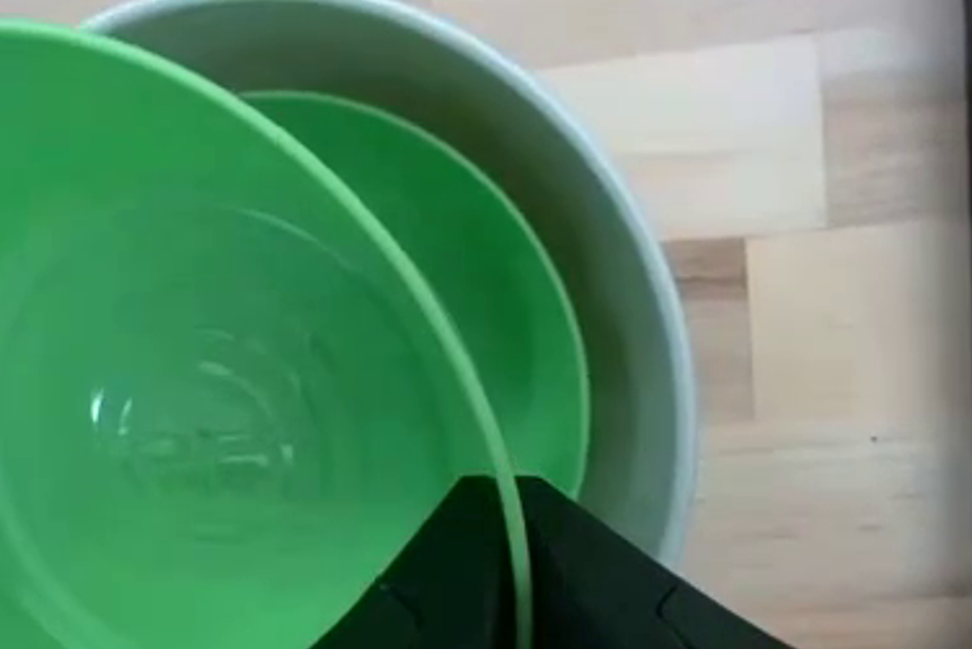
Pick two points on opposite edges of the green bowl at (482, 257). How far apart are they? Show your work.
True size ≈ 7.4 cm
Opposite edges: (341, 99), (588, 434)
Size in pixels = √((588 - 341)² + (434 - 99)²) = 416 px
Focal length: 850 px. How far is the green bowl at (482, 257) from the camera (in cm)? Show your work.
Depth = focal length · true size / size in pixels = 850 · 7.4 / 416 = 15.1 cm
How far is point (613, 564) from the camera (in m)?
0.079
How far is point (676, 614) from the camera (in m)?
0.069
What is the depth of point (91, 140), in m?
0.114
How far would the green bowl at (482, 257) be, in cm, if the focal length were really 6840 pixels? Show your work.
Depth = focal length · true size / size in pixels = 6840 · 7.4 / 416 = 121.7 cm
